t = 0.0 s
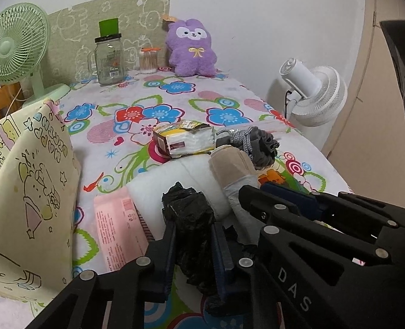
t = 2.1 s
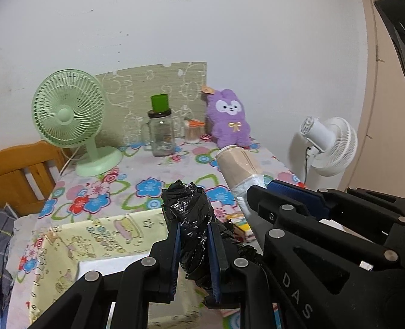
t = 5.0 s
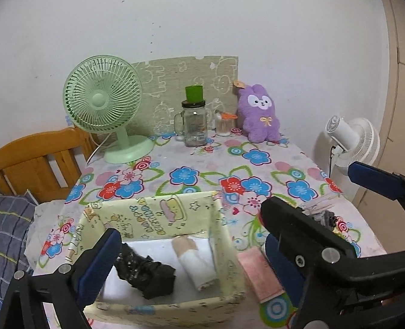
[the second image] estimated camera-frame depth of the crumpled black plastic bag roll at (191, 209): 12.0 centimetres
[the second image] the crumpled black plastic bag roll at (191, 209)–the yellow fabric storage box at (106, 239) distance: 19.3 centimetres
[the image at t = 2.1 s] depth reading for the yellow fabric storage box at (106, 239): 23.2 centimetres
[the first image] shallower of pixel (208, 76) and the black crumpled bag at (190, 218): the black crumpled bag at (190, 218)
